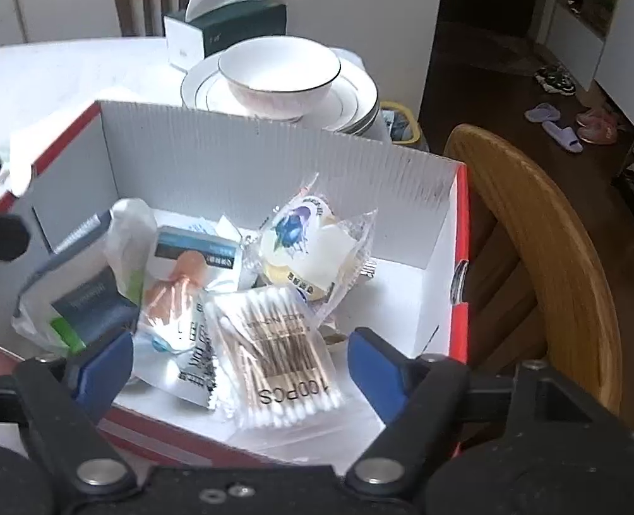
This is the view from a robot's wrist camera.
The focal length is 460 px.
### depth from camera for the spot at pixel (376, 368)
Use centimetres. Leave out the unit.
11.6

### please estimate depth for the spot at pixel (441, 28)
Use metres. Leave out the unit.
2.565

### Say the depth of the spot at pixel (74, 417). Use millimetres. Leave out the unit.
69

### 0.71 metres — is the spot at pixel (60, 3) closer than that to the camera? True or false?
false

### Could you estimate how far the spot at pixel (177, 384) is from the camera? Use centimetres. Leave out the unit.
26.6

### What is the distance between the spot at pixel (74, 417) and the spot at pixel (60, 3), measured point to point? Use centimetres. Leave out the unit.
150.5

